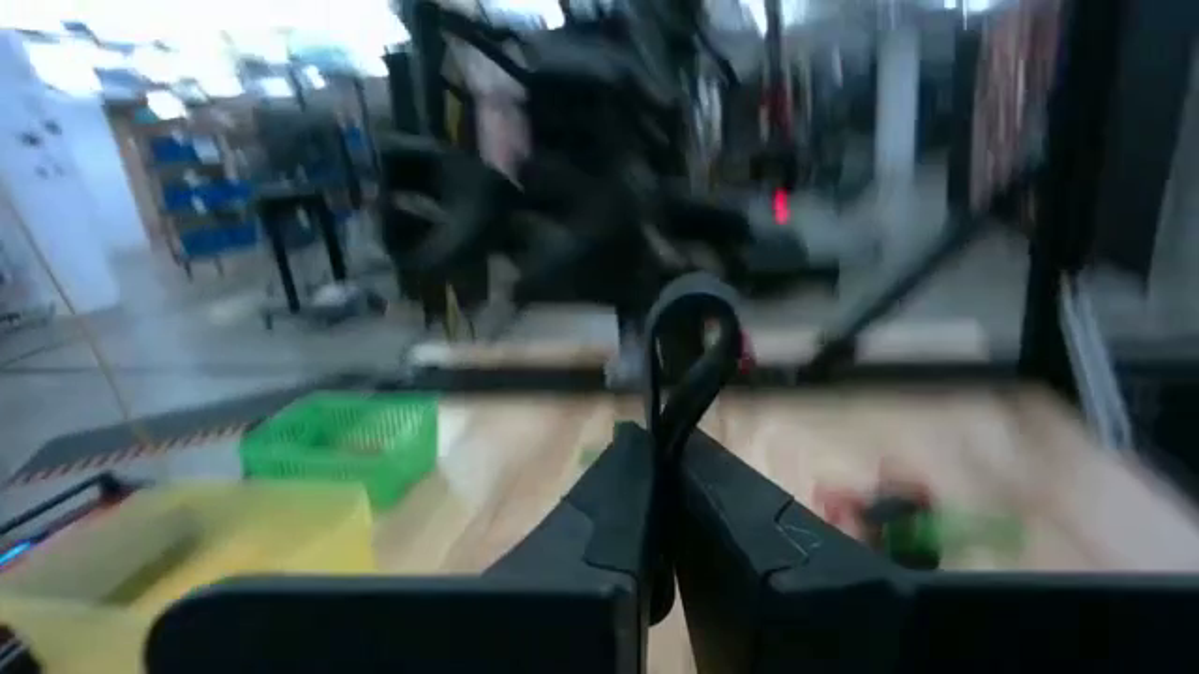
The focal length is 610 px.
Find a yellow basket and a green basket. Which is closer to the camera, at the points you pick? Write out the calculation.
Yellow basket: pixel (190, 534), depth: about 45.9 cm
Green basket: pixel (343, 437), depth: about 60.8 cm
Depths: 45.9 < 60.8
Closer: yellow basket
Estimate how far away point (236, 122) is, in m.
4.704
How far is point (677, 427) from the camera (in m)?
0.099
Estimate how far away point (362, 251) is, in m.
5.038
